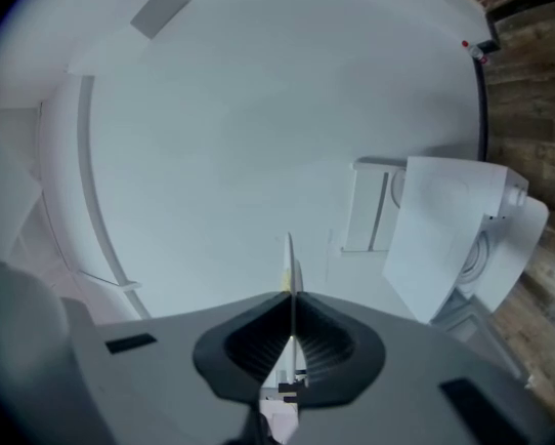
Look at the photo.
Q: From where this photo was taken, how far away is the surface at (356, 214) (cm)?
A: 48.0 centimetres
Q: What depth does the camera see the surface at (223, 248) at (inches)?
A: 23.6 inches
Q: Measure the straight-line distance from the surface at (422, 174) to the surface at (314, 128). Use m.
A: 0.336 metres
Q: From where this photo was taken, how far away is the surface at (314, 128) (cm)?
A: 40.7 centimetres
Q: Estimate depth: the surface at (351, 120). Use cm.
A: 38.2 centimetres
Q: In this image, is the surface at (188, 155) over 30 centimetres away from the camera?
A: Yes
